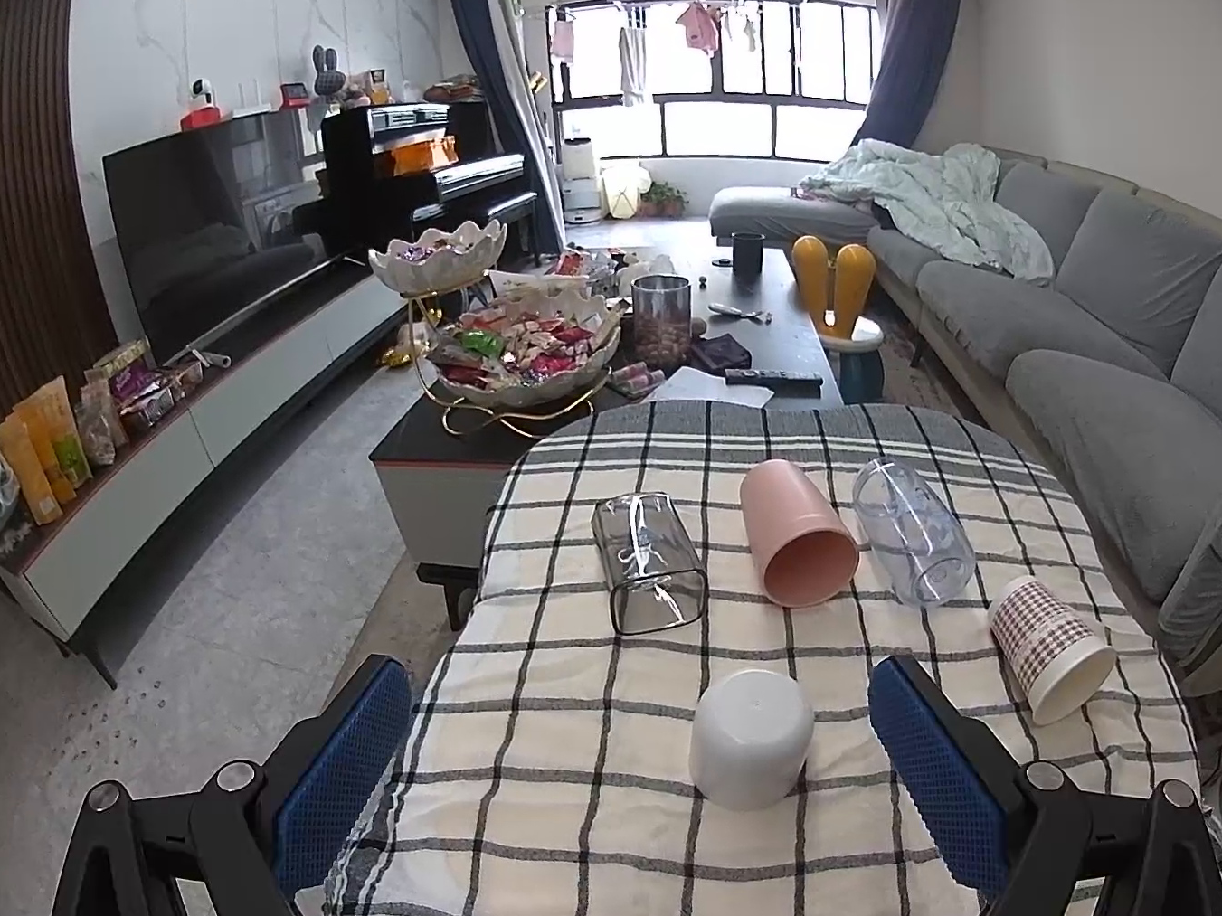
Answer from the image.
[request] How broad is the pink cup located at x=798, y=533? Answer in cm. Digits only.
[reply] 6.7
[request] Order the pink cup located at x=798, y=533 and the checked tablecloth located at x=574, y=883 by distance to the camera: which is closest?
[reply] checked tablecloth
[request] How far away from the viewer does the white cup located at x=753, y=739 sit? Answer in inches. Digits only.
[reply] 10.0
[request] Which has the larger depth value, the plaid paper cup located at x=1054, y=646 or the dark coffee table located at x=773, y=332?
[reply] dark coffee table
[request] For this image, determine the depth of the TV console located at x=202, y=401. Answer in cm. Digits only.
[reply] 113.4
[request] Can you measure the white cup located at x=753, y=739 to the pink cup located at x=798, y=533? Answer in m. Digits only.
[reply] 0.150
